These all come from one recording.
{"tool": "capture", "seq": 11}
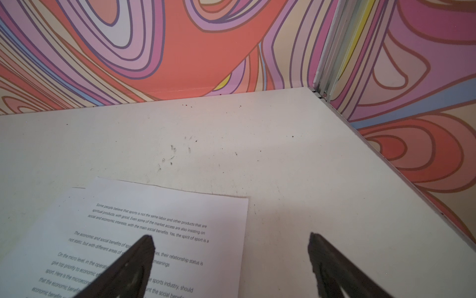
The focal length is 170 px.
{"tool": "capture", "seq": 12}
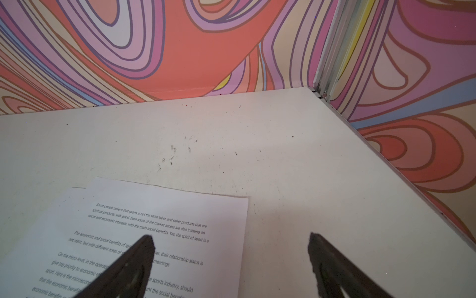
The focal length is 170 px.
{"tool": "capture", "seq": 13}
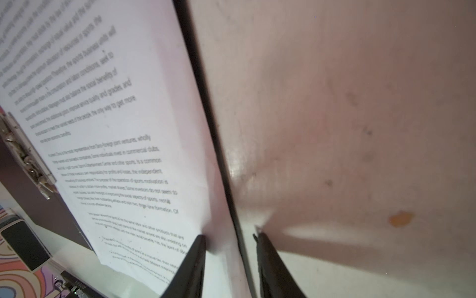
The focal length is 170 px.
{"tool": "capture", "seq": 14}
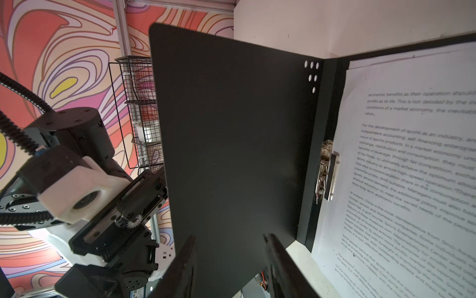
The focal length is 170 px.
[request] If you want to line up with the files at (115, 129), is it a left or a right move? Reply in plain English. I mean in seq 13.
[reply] To bring the tool in line with the files at (115, 129), nudge it left.
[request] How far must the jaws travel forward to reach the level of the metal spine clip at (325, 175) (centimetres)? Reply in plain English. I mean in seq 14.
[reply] Projected onto the approach axis, the distance from the fingertips to the metal spine clip at (325, 175) comes to 15.2 cm.
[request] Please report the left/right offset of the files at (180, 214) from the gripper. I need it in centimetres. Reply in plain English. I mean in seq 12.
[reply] The left/right displacement of the files at (180, 214) relative to the tool tip is 5.4 cm to the left.
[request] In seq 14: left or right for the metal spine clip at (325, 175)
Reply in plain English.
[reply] Relative to the gripper, the metal spine clip at (325, 175) is on the right.
